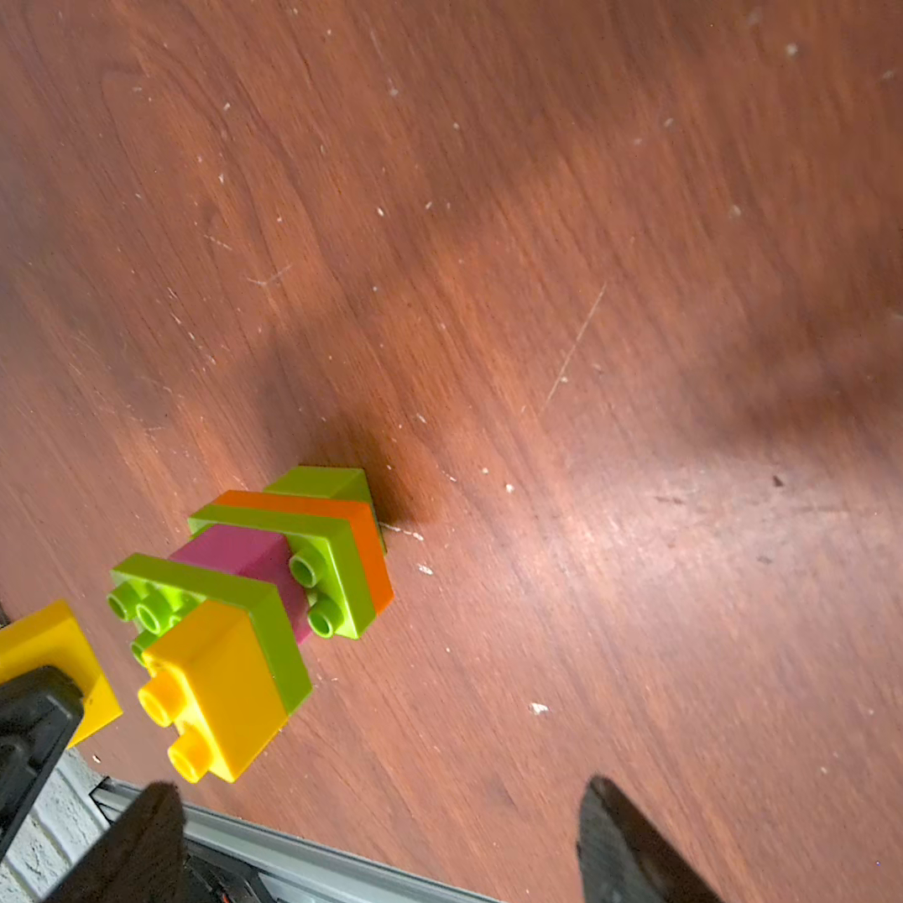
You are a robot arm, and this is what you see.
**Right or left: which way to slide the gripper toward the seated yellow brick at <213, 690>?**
Left.

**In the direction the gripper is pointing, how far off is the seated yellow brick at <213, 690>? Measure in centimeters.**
2.9 cm.

